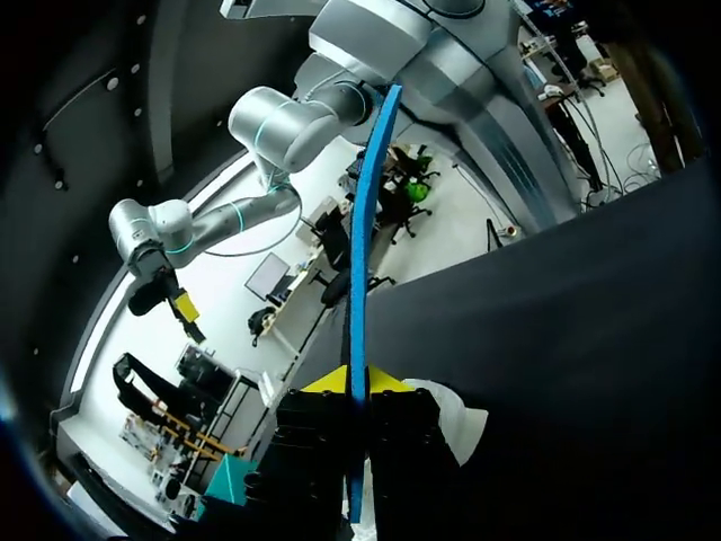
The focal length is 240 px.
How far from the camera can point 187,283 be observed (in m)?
2.47

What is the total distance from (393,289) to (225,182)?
3.25m

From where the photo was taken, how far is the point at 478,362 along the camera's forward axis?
303 mm

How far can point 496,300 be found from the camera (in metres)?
0.35

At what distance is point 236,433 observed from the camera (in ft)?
7.48

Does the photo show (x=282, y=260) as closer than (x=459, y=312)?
No

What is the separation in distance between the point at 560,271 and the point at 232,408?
330.0 cm

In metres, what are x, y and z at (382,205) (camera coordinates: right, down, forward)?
(0.285, -0.843, 2.748)

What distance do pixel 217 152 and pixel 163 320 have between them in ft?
7.92

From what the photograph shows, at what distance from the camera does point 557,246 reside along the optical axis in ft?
0.94

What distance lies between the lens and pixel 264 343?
9.262 ft

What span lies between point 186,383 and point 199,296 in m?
1.11

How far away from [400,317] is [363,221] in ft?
1.60

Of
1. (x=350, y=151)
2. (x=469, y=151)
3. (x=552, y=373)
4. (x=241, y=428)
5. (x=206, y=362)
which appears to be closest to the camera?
(x=552, y=373)

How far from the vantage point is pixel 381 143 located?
92mm

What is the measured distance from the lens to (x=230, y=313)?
268.6cm

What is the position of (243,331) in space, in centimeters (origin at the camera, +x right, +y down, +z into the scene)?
(-145.4, 70.4, 272.1)

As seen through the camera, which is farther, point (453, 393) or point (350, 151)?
point (350, 151)

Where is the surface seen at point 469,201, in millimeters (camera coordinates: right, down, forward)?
(1161, -789, 2224)

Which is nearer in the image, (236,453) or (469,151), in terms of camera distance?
(469,151)

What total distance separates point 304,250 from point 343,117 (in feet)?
10.20

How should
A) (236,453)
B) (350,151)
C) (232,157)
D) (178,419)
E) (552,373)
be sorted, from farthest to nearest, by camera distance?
(350,151)
(232,157)
(236,453)
(178,419)
(552,373)

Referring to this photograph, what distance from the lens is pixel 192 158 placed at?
2417 mm
